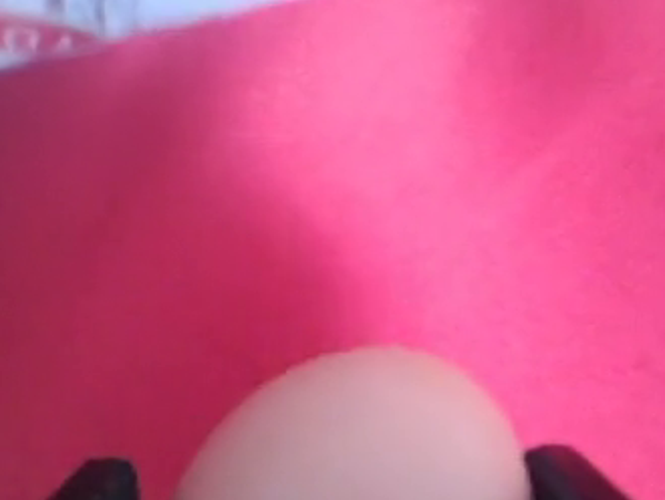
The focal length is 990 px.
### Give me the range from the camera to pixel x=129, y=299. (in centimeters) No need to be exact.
14 cm

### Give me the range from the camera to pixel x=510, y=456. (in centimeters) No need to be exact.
11 cm

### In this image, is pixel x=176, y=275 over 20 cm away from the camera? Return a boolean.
false

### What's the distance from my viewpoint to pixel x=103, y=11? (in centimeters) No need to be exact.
9 cm

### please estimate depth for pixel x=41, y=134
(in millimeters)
129 mm

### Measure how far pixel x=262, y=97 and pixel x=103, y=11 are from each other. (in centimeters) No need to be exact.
4 cm

